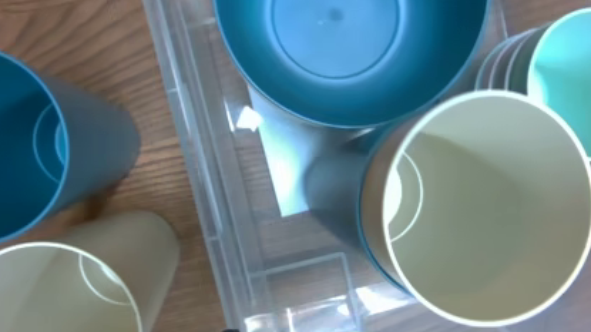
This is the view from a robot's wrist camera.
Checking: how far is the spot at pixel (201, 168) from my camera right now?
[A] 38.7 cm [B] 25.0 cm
[B] 25.0 cm
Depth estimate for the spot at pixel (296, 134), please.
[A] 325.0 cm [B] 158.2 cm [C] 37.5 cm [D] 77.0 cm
[C] 37.5 cm
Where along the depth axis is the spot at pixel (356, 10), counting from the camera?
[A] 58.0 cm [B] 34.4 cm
[B] 34.4 cm
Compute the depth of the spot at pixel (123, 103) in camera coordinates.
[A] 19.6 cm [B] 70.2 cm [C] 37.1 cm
[C] 37.1 cm
